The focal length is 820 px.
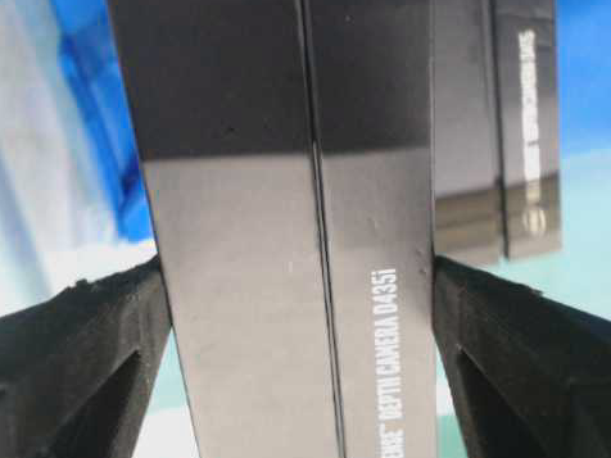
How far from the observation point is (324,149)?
14.1cm

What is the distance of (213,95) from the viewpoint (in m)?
0.135

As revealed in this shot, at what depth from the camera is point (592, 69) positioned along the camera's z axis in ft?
1.216

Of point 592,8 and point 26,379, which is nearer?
point 26,379

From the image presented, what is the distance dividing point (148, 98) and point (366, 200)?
0.042 meters

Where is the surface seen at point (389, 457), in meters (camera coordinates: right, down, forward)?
(0.018, 0.048, 0.171)

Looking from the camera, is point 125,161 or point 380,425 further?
point 125,161

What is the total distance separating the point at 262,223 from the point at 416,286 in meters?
0.032

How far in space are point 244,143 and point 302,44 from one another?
1.9 centimetres

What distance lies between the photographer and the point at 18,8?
27.4cm

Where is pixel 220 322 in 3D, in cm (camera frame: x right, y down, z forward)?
(-1.6, 1.8, 15.5)

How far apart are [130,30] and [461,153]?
0.171 metres

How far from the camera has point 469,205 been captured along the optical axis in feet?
0.943

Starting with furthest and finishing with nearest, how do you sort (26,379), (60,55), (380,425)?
1. (60,55)
2. (380,425)
3. (26,379)

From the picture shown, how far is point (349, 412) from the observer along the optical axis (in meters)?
0.166

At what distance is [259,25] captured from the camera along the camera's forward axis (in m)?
0.130

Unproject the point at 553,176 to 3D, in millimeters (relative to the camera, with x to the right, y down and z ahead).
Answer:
(86, -18, 286)

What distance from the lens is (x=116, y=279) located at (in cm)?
14.3

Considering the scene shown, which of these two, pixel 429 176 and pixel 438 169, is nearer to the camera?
pixel 429 176

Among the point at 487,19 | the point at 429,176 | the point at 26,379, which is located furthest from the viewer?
the point at 487,19

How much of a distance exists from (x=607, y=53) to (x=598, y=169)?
0.172 ft

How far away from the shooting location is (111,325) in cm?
12.4

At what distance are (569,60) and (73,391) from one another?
313 mm
